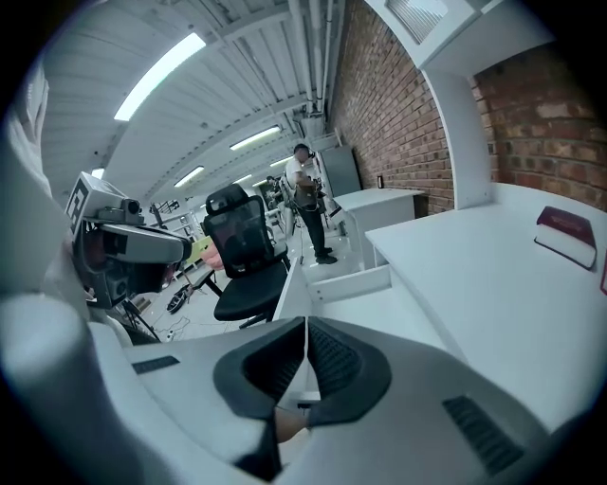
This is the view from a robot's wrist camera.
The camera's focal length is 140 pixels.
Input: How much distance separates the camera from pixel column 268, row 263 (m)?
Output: Roughly 1.18 m.
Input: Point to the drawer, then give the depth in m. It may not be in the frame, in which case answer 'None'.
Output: column 346, row 283, 0.47 m
